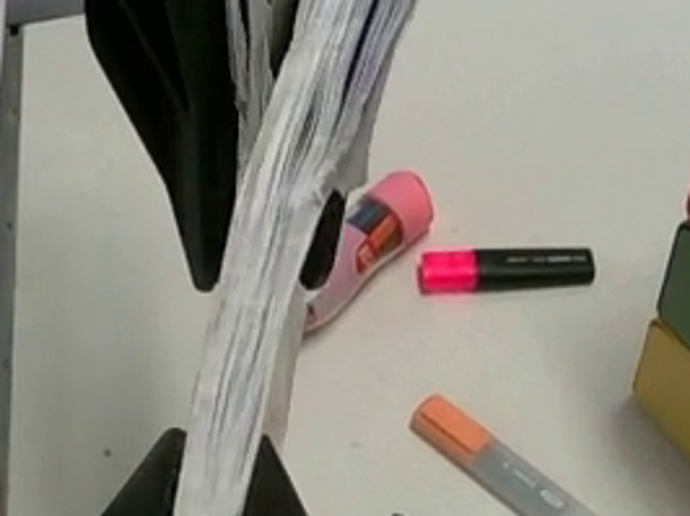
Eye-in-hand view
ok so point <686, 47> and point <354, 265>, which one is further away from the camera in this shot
point <686, 47>

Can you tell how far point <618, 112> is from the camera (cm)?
74.3

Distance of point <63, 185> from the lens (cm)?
73.0

